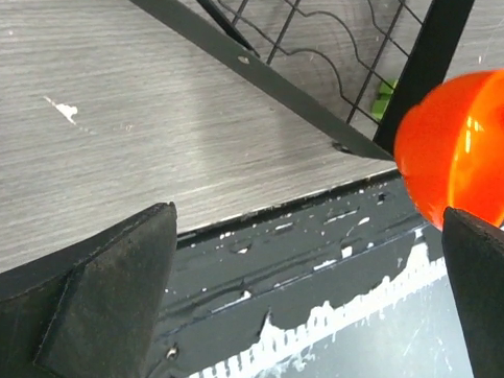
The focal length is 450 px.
Question: Measure the sideways offset of the unloaded orange bowl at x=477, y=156 from the jaws.
Answer: Right 118 mm

Question: How much approach distance remains between the fingertips and the unloaded orange bowl?
Answer: About 124 mm

